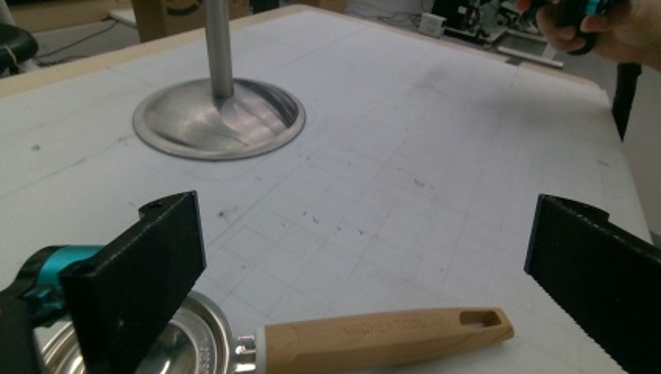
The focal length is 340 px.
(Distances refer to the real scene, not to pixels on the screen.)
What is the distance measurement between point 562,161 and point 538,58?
10.114 ft

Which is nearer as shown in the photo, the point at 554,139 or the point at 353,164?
the point at 353,164

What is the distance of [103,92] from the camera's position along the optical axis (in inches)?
12.27

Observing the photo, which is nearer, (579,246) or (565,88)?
(579,246)

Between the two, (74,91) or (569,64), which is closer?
(74,91)

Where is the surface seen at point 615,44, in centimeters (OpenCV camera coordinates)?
(27.8, -14.0, 32.9)

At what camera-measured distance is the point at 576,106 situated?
42.0cm

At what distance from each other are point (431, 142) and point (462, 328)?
0.623ft

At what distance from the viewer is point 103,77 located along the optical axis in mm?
335

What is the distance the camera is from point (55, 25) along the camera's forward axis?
6.862 ft

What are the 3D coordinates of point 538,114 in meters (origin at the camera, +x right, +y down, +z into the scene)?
(0.239, -0.084, 0.387)

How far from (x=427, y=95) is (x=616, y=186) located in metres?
0.199

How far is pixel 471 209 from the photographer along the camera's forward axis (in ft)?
0.804

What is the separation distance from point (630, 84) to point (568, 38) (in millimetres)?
154

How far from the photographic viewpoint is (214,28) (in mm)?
256

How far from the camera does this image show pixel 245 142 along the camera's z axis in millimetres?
269

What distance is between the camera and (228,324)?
0.508ft

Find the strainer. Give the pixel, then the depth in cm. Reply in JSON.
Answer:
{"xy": [183, 348], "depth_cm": 14.4}
